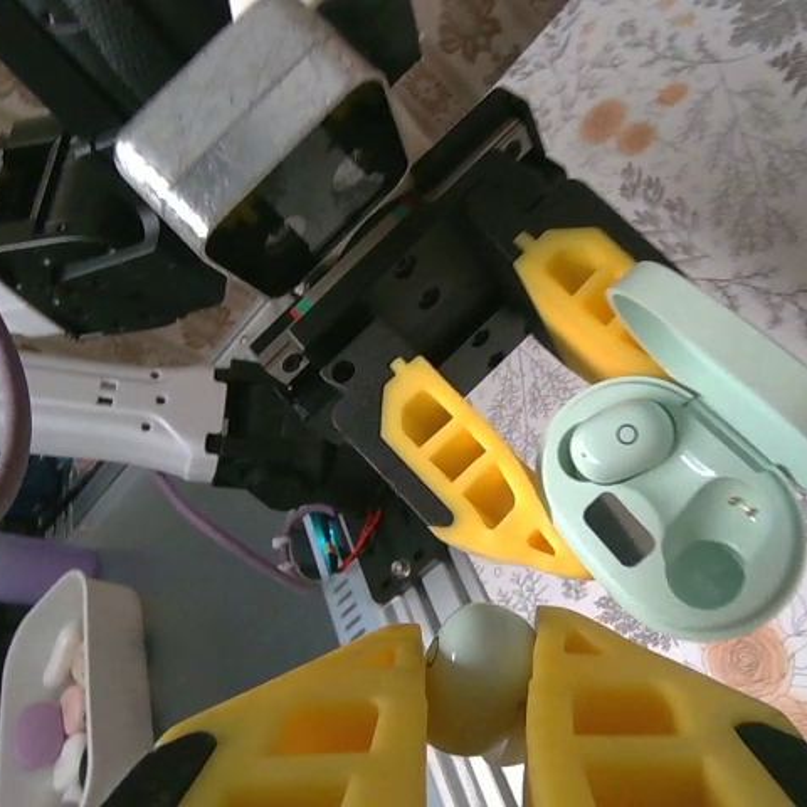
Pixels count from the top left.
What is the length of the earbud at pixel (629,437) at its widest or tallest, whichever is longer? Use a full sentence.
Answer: Based on the photo, the length of the earbud at pixel (629,437) is estimated at 2.2 cm.
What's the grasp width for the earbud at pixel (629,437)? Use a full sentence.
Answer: Edge to edge, the earbud at pixel (629,437) spans 1.4 cm.
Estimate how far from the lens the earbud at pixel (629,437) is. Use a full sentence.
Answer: The distance from the camera to the earbud at pixel (629,437) comes out to 13.1 cm.
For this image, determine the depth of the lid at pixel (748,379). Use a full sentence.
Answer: Measured from the camera, the lid at pixel (748,379) is 9.5 cm away.
